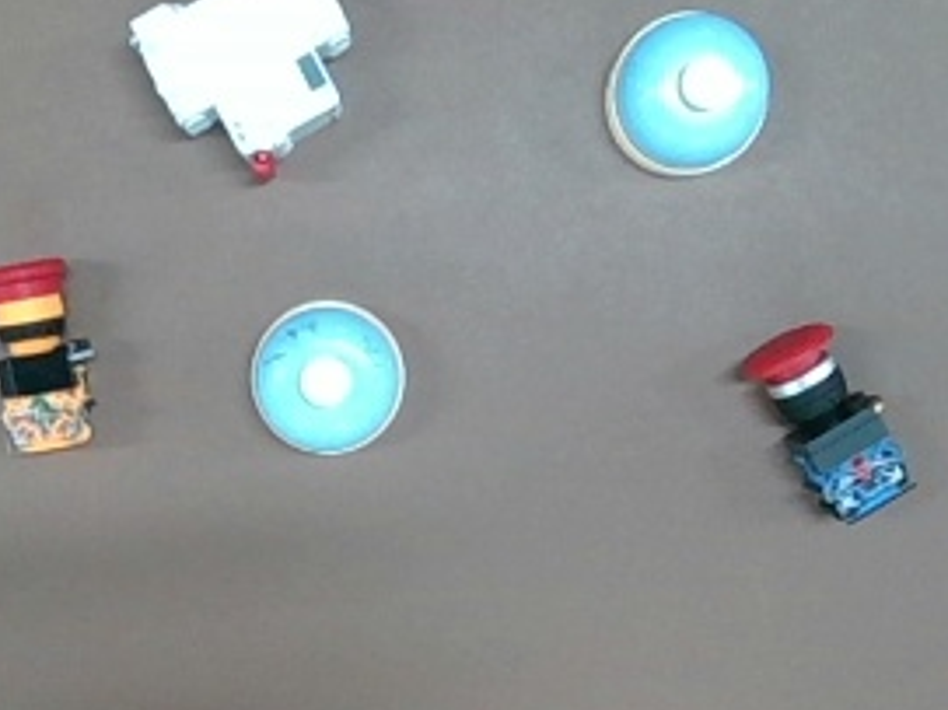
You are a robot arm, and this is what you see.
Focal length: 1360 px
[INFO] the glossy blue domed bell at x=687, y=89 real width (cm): 6.2
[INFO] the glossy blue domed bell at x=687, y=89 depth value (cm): 51.5
